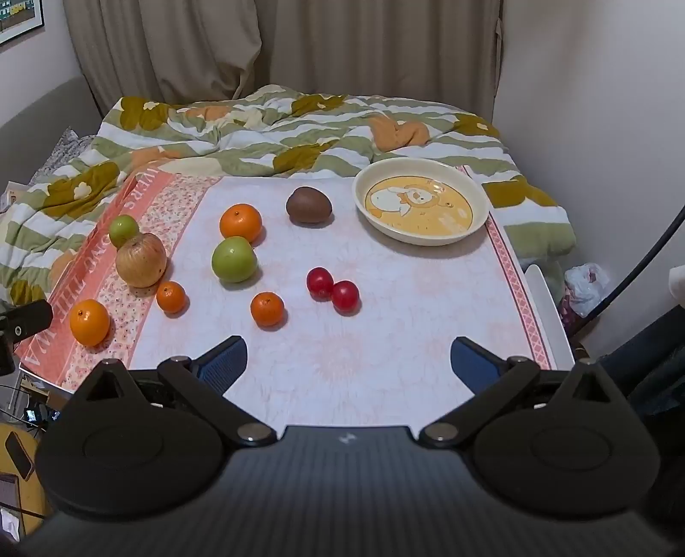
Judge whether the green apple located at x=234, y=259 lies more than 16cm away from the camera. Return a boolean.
true

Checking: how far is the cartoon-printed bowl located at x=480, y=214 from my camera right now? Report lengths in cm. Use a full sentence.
The estimated depth of the cartoon-printed bowl located at x=480, y=214 from the camera is 43.5cm.

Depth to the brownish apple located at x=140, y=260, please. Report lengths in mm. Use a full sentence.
Measured from the camera, the brownish apple located at x=140, y=260 is 335mm away.

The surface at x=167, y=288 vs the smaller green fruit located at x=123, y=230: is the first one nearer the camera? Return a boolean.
true

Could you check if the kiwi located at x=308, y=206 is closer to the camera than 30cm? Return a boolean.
false

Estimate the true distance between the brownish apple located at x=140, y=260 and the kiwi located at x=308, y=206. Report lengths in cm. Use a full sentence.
The distance from the brownish apple located at x=140, y=260 to the kiwi located at x=308, y=206 is 23.6cm.

